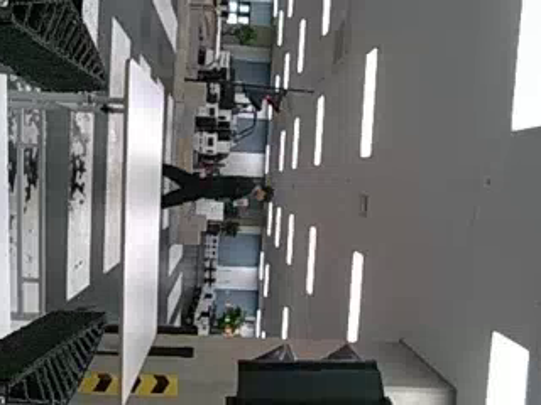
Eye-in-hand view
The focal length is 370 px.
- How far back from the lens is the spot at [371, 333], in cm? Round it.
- 408cm
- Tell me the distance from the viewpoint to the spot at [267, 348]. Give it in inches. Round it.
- 118in
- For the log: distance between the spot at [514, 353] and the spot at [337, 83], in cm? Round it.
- 472cm
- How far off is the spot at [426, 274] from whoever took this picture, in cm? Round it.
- 305cm
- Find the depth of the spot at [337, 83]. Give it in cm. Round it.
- 592cm
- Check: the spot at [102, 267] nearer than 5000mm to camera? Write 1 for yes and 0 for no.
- 1
